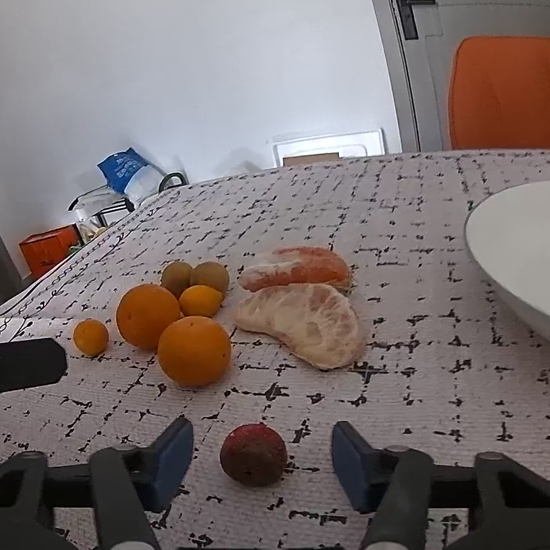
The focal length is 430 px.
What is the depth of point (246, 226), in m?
0.402
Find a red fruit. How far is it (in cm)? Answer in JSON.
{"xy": [253, 454], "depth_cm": 16.0}
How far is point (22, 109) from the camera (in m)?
1.969
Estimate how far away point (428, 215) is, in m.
0.324
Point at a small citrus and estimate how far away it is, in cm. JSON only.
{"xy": [195, 349], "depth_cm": 21.8}
